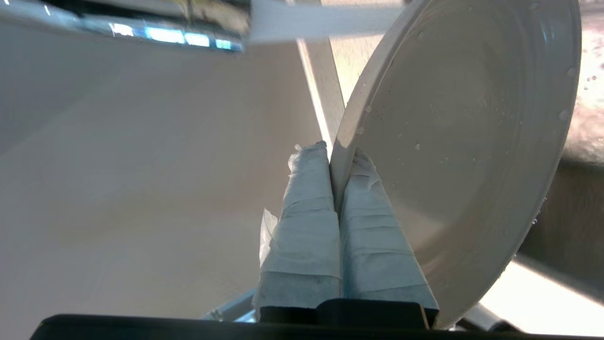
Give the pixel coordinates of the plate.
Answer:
[472, 118]

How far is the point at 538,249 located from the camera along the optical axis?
0.33 m

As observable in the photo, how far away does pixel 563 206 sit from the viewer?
1.171 feet

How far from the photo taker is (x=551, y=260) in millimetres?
309

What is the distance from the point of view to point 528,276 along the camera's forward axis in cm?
32.3

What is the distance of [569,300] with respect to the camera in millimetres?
295

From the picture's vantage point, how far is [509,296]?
0.36 m

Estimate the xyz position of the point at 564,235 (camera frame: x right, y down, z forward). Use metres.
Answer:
(0.284, 0.071, 0.326)

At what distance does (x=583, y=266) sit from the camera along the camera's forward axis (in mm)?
293

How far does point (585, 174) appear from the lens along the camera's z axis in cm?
38.0
